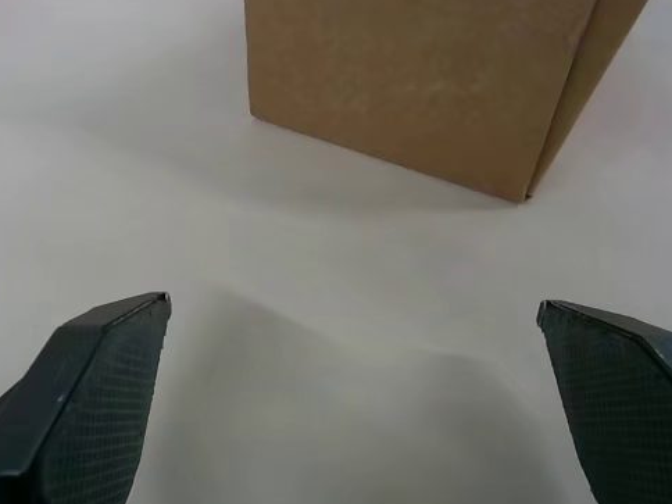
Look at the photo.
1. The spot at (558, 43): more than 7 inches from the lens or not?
No.
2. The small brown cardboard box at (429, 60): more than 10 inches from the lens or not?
No.
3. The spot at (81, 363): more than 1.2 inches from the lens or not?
Yes.
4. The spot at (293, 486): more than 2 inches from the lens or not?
Yes.
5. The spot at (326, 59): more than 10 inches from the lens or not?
No.
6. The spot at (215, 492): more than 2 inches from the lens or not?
Yes.
